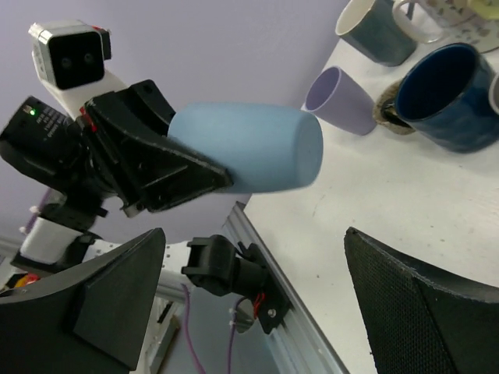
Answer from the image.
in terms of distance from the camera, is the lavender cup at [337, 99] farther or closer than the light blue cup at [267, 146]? farther
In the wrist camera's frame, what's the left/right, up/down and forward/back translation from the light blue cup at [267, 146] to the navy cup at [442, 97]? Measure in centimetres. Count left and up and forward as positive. [-21.5, 8.4, 16.7]
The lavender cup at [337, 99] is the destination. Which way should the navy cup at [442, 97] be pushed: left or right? left
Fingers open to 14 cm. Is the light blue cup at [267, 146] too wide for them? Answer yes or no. No.
